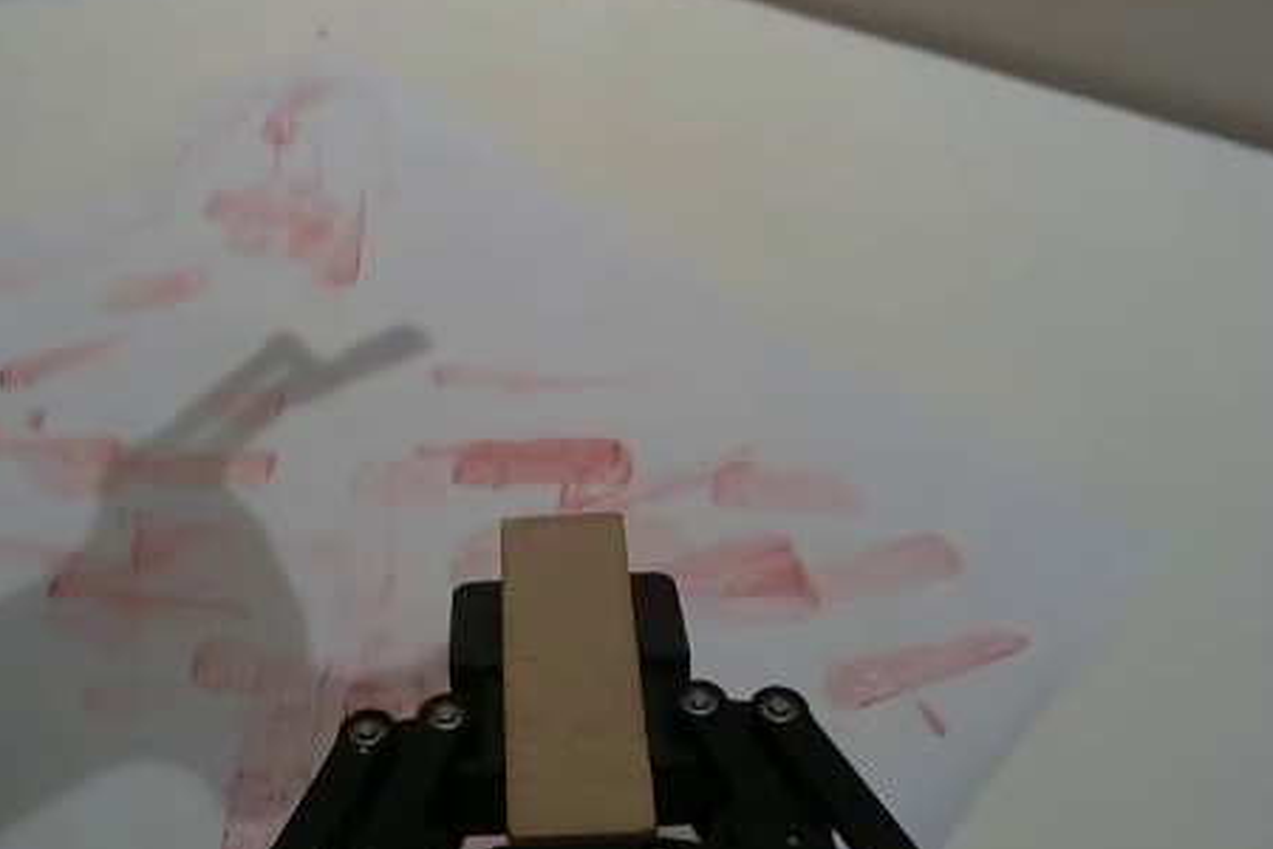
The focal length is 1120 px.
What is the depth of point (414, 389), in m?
0.284
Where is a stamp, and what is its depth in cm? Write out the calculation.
Position in the image: (572, 734)
Opposite edges: (504, 679), (636, 673)
Span in pixels = sqrt((636 - 504)^2 + (679 - 673)^2) = 132 px
True span: about 1.7 cm
Depth = focal length * true span / span in pixels = 1120 * 1.7 / 132 = 14.4 cm
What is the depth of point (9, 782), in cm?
22.3
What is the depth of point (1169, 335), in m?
0.284
